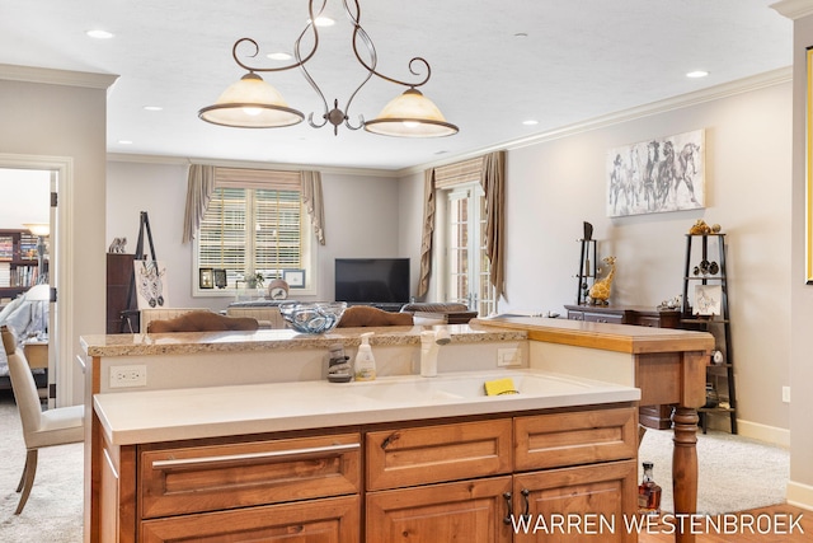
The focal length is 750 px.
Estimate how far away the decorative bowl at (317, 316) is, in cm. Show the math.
Edges: (279, 309), (346, 308)
Real size ≈ 25.0 cm
Size in pixels = √((346 − 279)² + (309 − 308)²) = 67 px
Distance = focal length × real size ÷ size in pixels = 750 × 25.0 ÷ 67 = 279.9 cm
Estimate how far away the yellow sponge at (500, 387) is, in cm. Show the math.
Edges: (483, 388), (514, 385)
Real size ≈ 11.7 cm
Size in pixels = √((514 − 483)² + (388 − 385)²) = 31 px
Distance = focal length × real size ÷ size in pixels = 750 × 11.7 ÷ 31 = 283.1 cm
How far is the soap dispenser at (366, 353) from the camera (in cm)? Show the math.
Edges: (365, 332), (365, 381)
Real size ≈ 17.3 cm
Size in pixels = 381 − 332 = 49 px
Distance = focal length × real size ÷ size in pixels = 750 × 17.3 ÷ 49 = 264.8 cm
